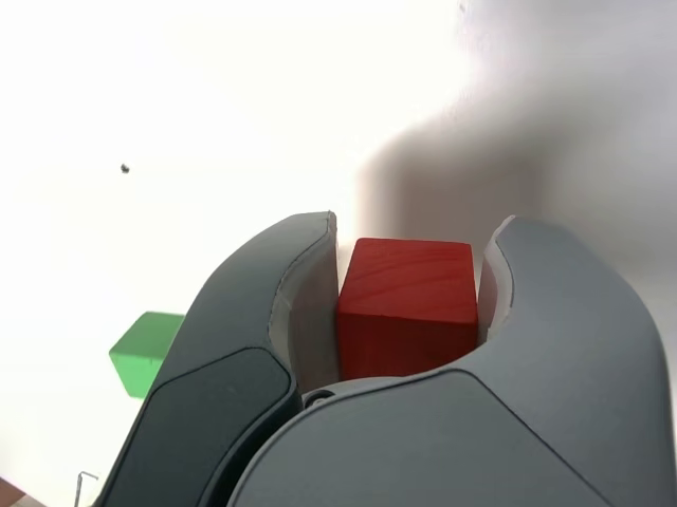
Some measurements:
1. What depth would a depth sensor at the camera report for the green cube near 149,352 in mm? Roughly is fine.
Approximately 242 mm.
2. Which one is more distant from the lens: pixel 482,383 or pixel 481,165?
Pixel 481,165, by depth.
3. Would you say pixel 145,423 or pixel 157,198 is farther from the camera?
It would be pixel 157,198.
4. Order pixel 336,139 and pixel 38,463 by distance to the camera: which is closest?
Pixel 336,139, it seems.
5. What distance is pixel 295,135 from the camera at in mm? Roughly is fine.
Looks like 190 mm.
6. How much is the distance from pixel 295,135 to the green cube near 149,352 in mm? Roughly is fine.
Just about 154 mm.
